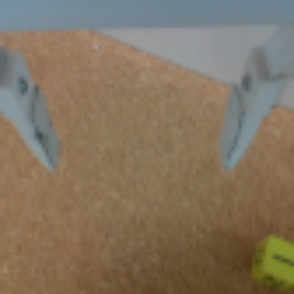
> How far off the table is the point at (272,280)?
1.9 centimeters
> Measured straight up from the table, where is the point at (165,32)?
2.9 centimeters
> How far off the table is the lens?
35.9 centimeters
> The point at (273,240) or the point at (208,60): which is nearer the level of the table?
The point at (208,60)
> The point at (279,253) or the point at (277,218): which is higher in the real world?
The point at (279,253)
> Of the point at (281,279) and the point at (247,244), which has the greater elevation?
The point at (281,279)
